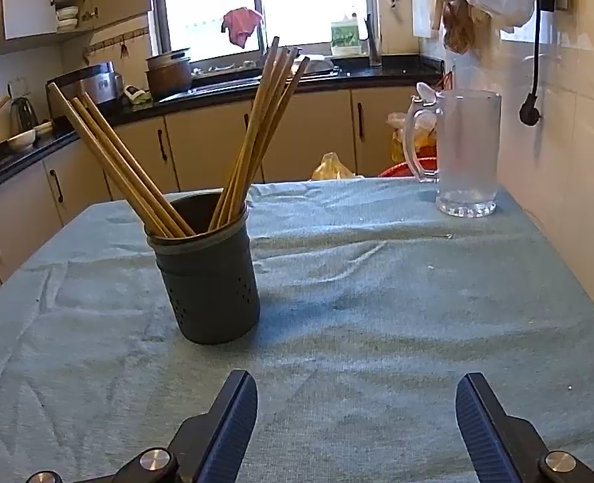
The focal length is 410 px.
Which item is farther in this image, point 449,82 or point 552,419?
point 449,82

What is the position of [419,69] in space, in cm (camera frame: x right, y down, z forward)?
(45.7, -68.0, 145.6)

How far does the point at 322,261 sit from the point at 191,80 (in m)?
1.816

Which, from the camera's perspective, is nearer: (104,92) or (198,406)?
(198,406)

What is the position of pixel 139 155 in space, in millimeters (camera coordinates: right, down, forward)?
(-656, -356, 1589)

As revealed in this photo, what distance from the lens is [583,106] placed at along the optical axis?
0.445 meters

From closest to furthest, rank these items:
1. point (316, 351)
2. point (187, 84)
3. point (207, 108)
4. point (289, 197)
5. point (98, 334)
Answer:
point (316, 351) → point (98, 334) → point (289, 197) → point (207, 108) → point (187, 84)

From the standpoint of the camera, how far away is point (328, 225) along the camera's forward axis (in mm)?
484

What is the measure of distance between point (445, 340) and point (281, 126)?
4.288ft

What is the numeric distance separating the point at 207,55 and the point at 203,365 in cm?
204.9

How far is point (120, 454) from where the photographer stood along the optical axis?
22.9cm

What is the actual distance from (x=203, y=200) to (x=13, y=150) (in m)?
1.484

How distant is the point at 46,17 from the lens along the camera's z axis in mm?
1432

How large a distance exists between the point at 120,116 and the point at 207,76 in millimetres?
581

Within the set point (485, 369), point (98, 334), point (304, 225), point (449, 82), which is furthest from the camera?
point (449, 82)

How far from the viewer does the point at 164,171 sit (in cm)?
161.5

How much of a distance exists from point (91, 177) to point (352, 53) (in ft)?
4.256

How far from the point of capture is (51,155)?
129.9cm

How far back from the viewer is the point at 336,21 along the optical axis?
177.5cm

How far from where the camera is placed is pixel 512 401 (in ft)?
0.734

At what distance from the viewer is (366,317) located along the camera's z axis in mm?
326

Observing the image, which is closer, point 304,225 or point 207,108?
point 304,225

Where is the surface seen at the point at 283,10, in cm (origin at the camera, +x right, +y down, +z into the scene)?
(-10.3, -115.4, 182.9)
